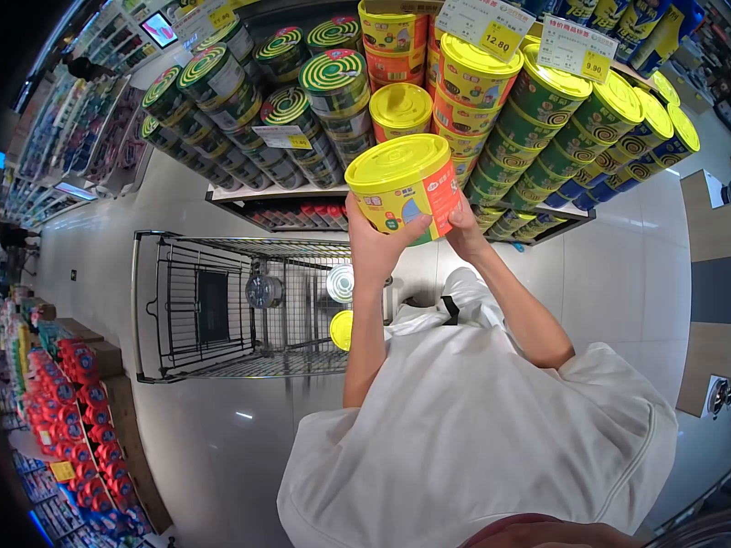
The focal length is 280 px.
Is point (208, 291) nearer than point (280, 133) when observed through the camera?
No

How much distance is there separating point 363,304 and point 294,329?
4.842ft

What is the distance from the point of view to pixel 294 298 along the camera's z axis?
1.73 meters

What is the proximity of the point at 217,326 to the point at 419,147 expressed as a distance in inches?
38.25

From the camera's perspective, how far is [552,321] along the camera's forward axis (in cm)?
36.2

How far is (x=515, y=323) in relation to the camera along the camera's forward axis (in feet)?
1.34

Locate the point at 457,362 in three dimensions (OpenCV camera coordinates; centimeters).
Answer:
(13.1, 12.9, 37.9)

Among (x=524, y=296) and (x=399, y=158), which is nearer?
(x=399, y=158)

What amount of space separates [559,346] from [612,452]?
0.802 feet

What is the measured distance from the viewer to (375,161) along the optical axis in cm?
34.4

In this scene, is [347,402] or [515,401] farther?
[347,402]

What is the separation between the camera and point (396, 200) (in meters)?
0.31

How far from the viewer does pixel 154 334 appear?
0.71 m

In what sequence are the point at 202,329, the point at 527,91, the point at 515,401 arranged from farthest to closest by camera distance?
1. the point at 202,329
2. the point at 527,91
3. the point at 515,401

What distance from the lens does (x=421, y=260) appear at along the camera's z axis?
5.153 feet

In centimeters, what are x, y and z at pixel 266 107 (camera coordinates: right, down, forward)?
(-25.8, -41.4, 58.3)

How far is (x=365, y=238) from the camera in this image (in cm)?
35.3

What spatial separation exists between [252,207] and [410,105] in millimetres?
1017

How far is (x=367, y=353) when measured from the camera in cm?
38.8

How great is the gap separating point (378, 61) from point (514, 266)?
140.7 cm

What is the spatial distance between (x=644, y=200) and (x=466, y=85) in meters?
2.56

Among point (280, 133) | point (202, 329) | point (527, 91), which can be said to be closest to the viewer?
point (527, 91)

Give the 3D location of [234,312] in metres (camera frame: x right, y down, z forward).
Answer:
(-0.548, 0.154, 1.072)
